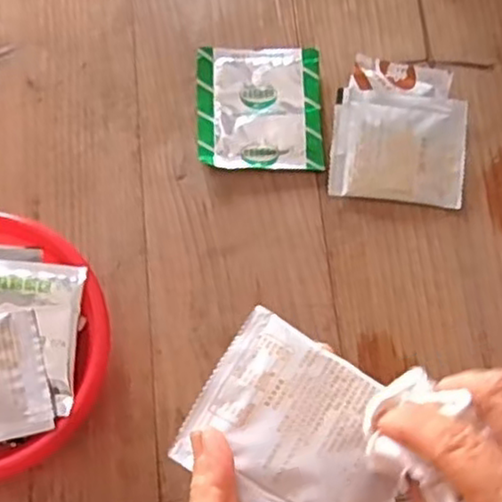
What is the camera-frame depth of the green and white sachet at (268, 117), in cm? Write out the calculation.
Opposite edges: (196, 109), (322, 109)
Actual size across the view ≈ 7.6 cm
Apparent size = 322 − 196 = 126 px
Focal length ≈ 700 px
Depth = focal length × actual size ÷ apparent size = 700 × 7.6 ÷ 126 = 42.2 cm
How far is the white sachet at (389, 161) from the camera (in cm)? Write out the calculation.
Opposite edges: (329, 154), (465, 154)
Actual size across the view ≈ 8.0 cm
Apparent size = 465 − 329 = 136 px
Depth = focal length × actual size ÷ apparent size = 700 × 8.0 ÷ 136 = 41.2 cm
